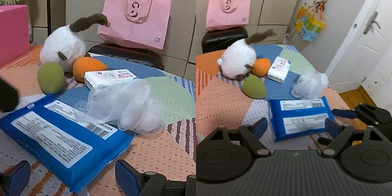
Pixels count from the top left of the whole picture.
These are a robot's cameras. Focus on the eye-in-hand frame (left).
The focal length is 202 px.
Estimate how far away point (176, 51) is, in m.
0.89
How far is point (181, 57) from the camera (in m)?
0.90
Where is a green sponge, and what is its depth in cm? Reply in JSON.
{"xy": [51, 78], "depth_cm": 27.2}
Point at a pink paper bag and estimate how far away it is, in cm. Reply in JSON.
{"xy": [134, 19], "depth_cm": 78.8}
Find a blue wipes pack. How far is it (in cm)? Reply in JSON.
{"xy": [64, 134], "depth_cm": 18.3}
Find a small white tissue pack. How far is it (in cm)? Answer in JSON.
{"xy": [110, 78], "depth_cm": 27.8}
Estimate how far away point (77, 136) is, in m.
0.18
